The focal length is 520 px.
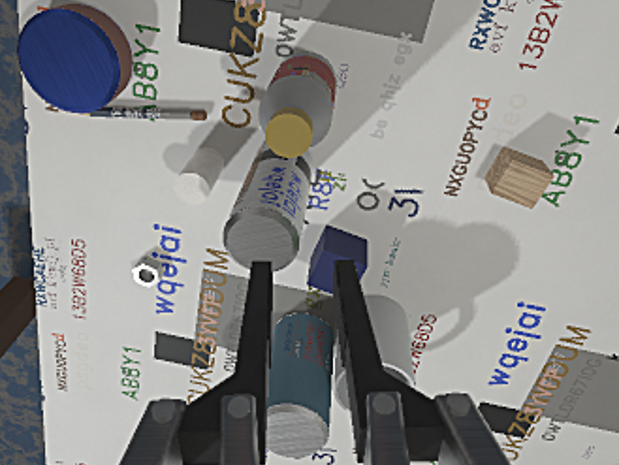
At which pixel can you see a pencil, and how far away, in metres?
[149, 113], 0.442 metres

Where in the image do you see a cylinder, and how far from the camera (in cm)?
(198,176), 42.1 cm

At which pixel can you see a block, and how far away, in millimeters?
(335, 249), 470 millimeters

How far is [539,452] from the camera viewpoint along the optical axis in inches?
25.21

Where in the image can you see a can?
[269, 209]

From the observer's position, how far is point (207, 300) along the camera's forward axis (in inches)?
22.11

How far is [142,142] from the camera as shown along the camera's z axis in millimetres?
467

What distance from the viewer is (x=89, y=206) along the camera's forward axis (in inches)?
20.08

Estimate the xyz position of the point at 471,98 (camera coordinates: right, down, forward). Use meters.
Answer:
(0.134, -0.112, 0.420)

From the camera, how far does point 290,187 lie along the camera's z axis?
1.238ft

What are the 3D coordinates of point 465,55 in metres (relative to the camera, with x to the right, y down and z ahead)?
(0.125, -0.142, 0.401)

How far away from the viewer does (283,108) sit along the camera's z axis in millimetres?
324

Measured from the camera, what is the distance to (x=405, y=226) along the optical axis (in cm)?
49.1

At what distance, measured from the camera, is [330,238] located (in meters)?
0.481

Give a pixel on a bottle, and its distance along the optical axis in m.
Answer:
(298, 104), 0.328 m
